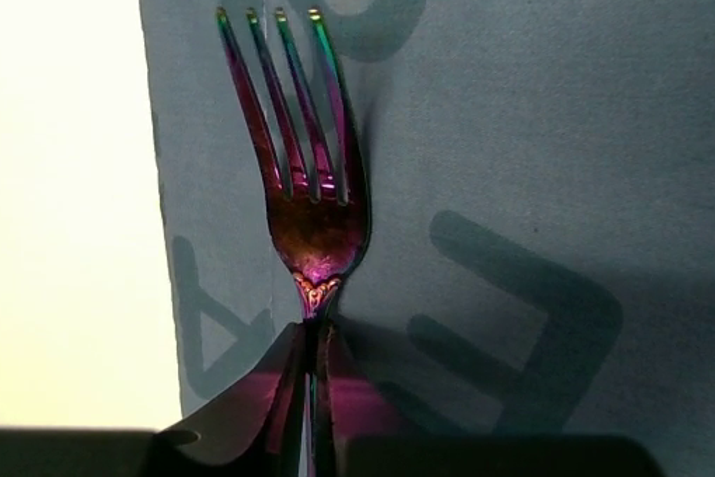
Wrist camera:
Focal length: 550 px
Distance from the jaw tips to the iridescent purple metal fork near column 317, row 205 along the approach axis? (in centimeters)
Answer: 1.3 centimeters
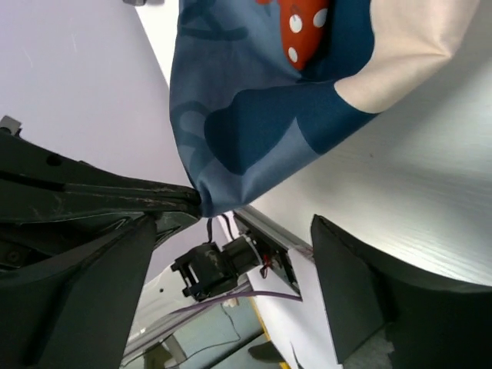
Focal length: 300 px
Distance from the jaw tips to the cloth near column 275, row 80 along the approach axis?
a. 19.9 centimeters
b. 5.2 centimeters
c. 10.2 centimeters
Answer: c
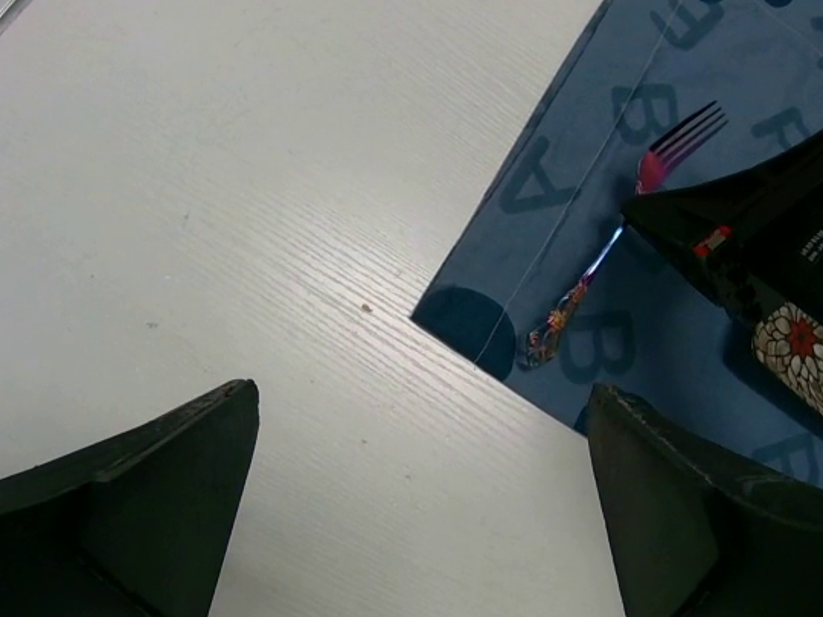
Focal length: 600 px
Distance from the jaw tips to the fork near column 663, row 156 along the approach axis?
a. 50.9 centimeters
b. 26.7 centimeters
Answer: b
